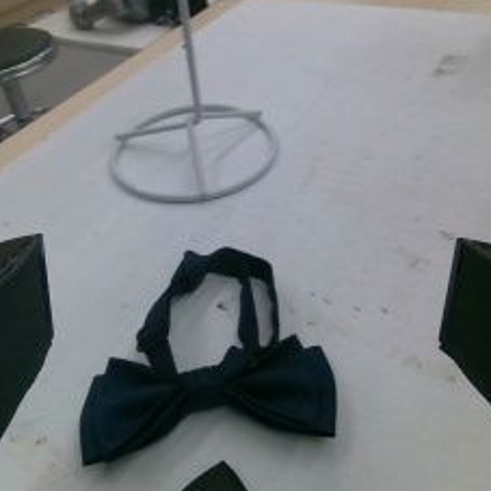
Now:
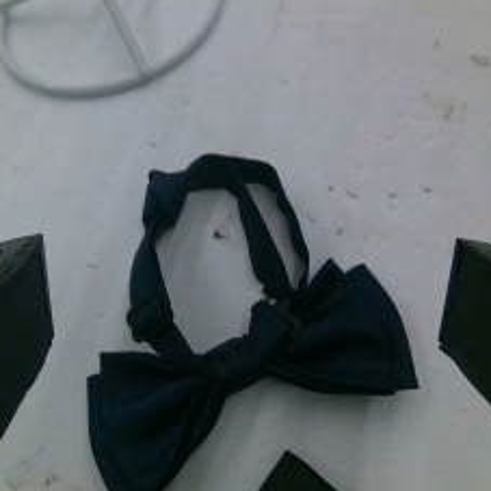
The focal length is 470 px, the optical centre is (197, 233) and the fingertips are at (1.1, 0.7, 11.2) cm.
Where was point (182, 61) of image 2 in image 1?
[232, 193]
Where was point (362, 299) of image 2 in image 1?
[310, 365]
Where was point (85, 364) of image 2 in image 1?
[96, 367]
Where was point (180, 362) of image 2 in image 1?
[164, 371]
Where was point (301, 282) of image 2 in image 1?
[270, 344]
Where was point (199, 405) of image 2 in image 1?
[167, 404]
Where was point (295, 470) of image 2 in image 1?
[223, 474]
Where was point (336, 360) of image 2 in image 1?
[279, 398]
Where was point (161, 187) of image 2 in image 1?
[190, 263]
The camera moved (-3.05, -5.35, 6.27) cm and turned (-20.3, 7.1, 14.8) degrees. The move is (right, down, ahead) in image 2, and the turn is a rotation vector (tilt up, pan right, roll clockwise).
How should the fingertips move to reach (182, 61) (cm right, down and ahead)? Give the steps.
In image 1: (232, 193)
Lens distortion: small
Without the rotation = (232, 193) rotated by (20.3, -7.1, -14.8) degrees = (139, 13)
Parallax in y = 13 − 61 = -48 px
Pixels from centre = 13 − 233 = -220 px
Depth = (focal length × move down − pixels from centre × move ahead) / parallax = (470 × (-5.35) − (-220) × 6.27) / (-48) = (-2514.5 − (-1379.4)) / (-48) = -1135.1 / (-48) = 23.6 cm
Right of the camera = (x − centre x) × depth / focal length = (182 − 197) × 23.6 / 470 = -0.8 cm
Down from the camera = (y − centre y) × depth / focal length = (61 − 233) × 23.6 / 470 = -8.6 cm
Offset = (right, down, depth) − fingertips = (-0.8, -8.6, 23.6) − (1.1, 0.7, 11.2) = (-1.9, -9.3, 12.4) cm
Between the fingers? no
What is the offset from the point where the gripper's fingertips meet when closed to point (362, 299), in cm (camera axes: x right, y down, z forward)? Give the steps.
In image 1: (310, 365)
Lens distortion: small
Without the rotation = (310, 365) rotated by (20.3, -7.1, -14.8) degrees = (255, 172)
Parallax in y = 172 − 299 = -127 px
Pixels from centre = 172 − 233 = -61 px
Depth = (focal length × move down − pixels from centre × move ahead) / parallax = (470 × (-5.35) − (-61) × 6.27) / (-127) = (-2514.5 − (-382.47)) / (-127) = -2132.03 / (-127) = 16.8 cm
Right of the camera = (x − centre x) × depth / focal length = (362 − 197) × 16.8 / 470 = 5.9 cm
Down from the camera = (y − centre y) × depth / focal length = (299 − 233) × 16.8 / 470 = 2.4 cm
Offset = (right, down, depth) − fingertips = (5.9, 2.4, 16.8) − (1.1, 0.7, 11.2) = (4.8, 1.7, 5.6) cm
Between the fingers? no
